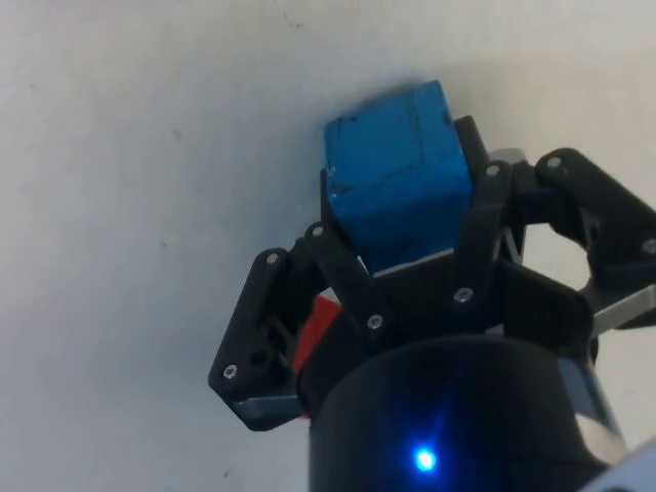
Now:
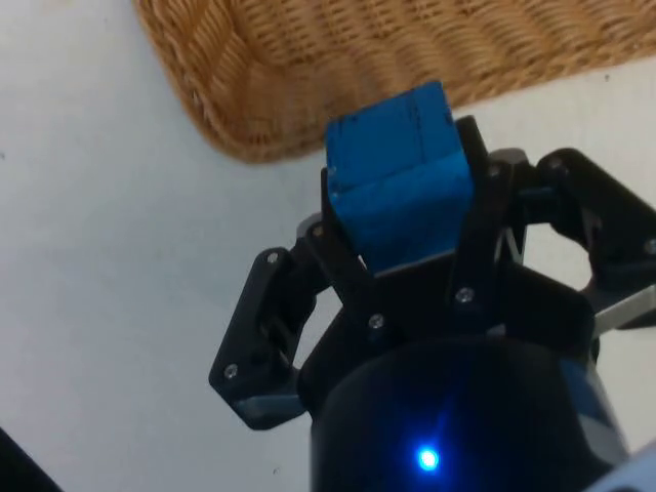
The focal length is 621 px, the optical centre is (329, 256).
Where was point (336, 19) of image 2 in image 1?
out of view
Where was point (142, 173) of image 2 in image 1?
out of view
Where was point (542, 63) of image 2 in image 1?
out of view
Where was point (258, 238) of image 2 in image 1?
[149, 149]
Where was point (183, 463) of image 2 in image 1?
[106, 475]
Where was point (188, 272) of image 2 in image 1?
[45, 210]
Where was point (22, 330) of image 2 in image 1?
out of view
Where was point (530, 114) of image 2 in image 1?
out of view
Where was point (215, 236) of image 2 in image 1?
[75, 147]
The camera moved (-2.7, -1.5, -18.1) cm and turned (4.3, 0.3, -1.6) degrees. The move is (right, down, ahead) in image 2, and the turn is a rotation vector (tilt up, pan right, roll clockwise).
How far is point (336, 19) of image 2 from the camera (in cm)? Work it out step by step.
Match in image 1: out of view, so can't triangulate
Depth by eye ~ 34.6 cm
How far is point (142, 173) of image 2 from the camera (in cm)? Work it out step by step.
Match in image 1: out of view, so can't triangulate
Depth by eye ~ 42.3 cm
